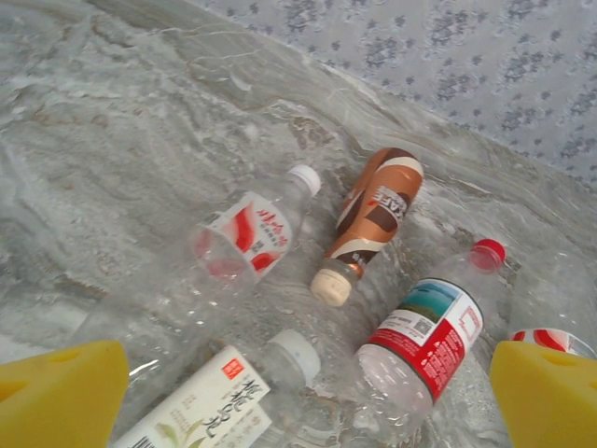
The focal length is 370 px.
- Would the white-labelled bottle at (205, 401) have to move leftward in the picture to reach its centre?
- no
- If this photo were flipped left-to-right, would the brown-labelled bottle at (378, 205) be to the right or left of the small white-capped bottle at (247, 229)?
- left
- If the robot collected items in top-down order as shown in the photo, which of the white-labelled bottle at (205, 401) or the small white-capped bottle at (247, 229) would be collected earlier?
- the small white-capped bottle
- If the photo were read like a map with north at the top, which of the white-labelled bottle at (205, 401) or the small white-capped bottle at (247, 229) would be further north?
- the small white-capped bottle
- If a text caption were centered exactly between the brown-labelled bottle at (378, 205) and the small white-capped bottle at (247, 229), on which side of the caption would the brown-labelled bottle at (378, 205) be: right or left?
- right
